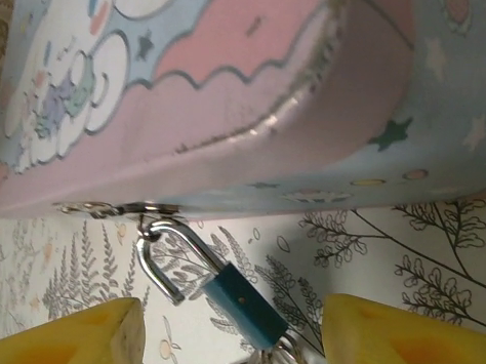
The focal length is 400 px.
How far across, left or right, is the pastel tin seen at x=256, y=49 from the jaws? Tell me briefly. Roughly 0.2cm right.
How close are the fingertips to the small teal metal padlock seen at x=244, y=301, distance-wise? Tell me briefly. Estimated at 1.9cm.
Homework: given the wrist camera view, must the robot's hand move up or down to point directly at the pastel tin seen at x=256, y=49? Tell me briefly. Up, in the image.
